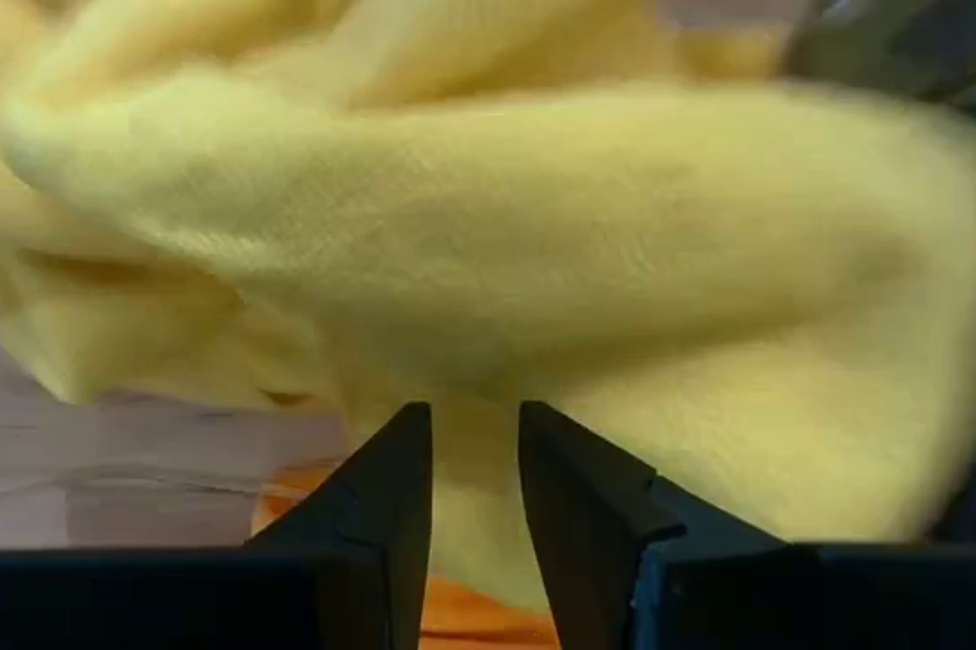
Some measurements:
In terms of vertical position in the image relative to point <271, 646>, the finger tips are further up.
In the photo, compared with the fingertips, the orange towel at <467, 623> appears lower.
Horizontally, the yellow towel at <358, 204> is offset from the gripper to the left.
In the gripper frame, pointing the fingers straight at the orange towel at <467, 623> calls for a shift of 0.005 m right and 0.138 m down.
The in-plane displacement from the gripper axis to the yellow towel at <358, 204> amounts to 0.023 m left and 0.039 m up.
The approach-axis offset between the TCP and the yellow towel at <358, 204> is 0.013 m.
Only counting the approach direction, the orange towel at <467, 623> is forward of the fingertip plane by 0.081 m.
